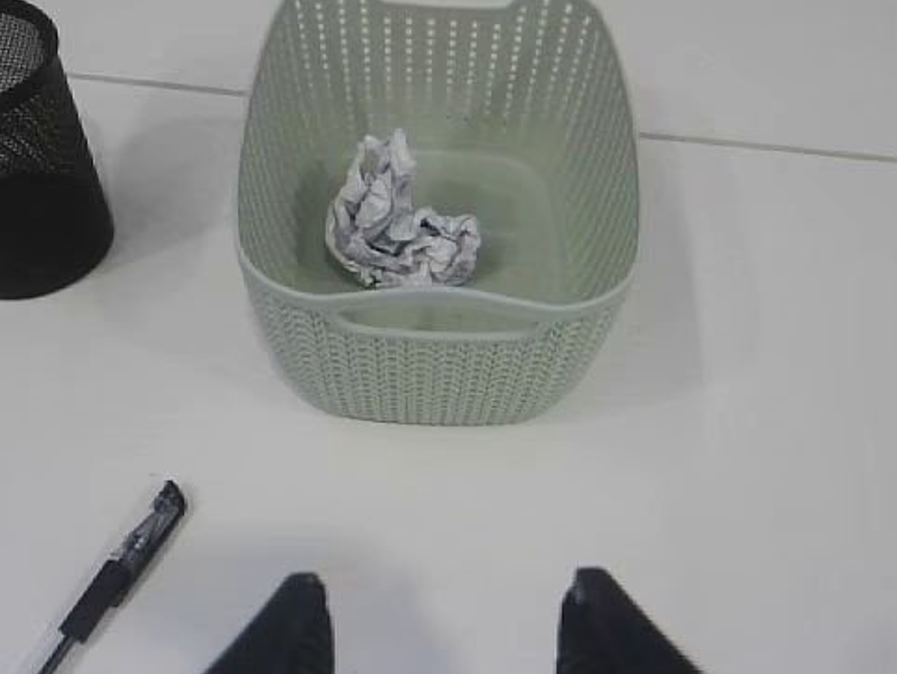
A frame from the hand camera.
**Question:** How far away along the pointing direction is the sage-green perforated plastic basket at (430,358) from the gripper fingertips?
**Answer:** 8 in forward.

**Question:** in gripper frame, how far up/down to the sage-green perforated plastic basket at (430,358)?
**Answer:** 2 in down.

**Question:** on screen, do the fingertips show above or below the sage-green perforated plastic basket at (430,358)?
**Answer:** Below.

